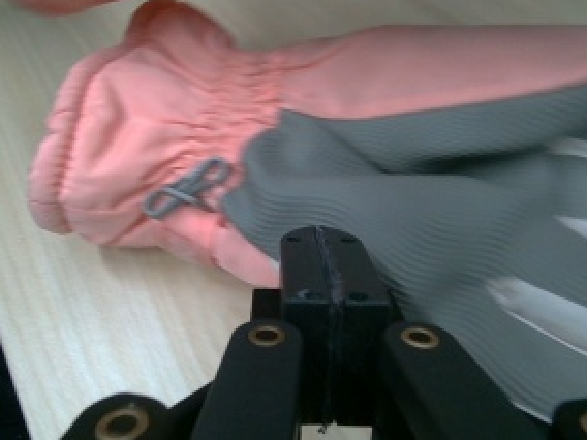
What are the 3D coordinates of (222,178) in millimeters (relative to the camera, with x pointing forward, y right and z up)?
(135, -22, 12)

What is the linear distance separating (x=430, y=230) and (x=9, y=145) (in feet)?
0.616

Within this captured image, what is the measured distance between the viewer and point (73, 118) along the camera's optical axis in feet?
0.459

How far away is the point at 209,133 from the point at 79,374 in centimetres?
9.0

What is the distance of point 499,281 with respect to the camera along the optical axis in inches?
4.57

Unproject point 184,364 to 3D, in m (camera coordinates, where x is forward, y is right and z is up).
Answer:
(0.138, -0.034, -0.045)

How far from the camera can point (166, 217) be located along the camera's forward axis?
0.442 feet

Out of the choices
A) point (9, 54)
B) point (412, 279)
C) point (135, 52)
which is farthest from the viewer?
point (9, 54)

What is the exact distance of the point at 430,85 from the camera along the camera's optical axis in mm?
146

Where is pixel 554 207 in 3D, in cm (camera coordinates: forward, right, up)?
(12.7, 7.2, 0.3)

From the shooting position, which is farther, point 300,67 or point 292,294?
point 300,67

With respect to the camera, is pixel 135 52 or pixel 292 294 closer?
pixel 292 294

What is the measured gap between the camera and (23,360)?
0.145m

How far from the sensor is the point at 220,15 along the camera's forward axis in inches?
8.81

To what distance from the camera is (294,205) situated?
0.122 m

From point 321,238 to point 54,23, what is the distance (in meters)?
0.226

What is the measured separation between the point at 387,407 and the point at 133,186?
9.9 cm

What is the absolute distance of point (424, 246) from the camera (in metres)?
0.112

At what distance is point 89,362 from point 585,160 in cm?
16.5

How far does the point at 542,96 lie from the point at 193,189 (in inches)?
4.12

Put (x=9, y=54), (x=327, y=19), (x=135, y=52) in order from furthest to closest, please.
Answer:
(x=9, y=54), (x=327, y=19), (x=135, y=52)

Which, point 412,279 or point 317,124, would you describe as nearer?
point 412,279

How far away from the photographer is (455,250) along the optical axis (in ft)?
0.368
